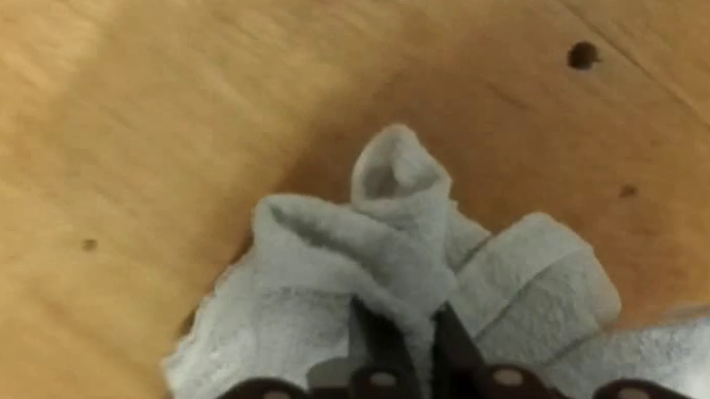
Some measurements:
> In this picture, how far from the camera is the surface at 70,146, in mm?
Approx. 250 mm.
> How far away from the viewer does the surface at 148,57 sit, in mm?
Approx. 248 mm.
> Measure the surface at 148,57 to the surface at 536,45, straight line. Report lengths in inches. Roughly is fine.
Approx. 5 in.
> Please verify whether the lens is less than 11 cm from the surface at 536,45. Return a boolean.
False
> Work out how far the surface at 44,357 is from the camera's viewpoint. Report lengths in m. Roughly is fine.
Approx. 0.26 m.
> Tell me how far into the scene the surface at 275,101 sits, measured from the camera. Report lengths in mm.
Approx. 256 mm.
